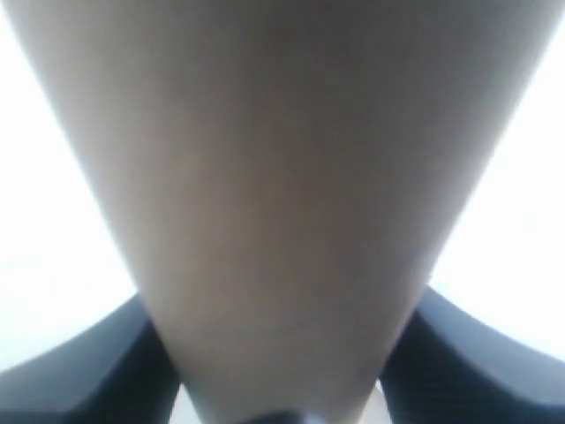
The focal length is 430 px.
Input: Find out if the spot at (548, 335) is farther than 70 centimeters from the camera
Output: nope
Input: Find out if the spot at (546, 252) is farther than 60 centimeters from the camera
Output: nope
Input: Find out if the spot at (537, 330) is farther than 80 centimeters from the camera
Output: nope
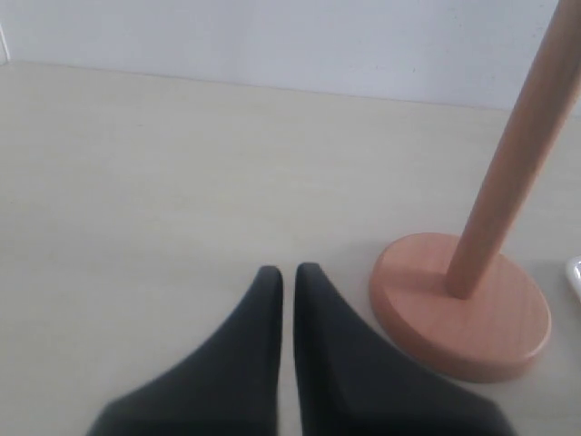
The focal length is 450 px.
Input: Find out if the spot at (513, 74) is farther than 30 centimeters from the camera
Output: yep
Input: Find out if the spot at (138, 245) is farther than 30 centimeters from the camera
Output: yep
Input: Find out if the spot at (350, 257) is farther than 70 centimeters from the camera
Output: nope
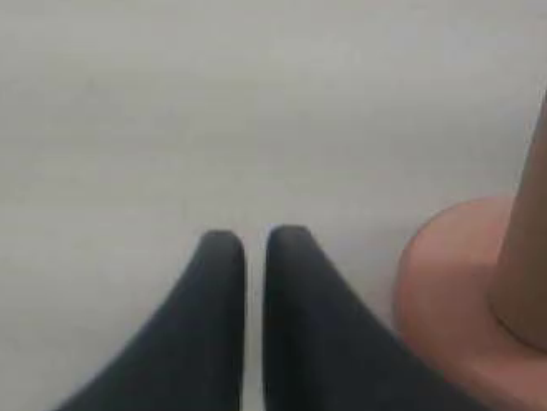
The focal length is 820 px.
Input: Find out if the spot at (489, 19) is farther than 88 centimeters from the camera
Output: nope
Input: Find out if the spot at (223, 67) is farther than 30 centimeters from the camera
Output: yep
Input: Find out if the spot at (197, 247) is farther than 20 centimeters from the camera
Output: yep
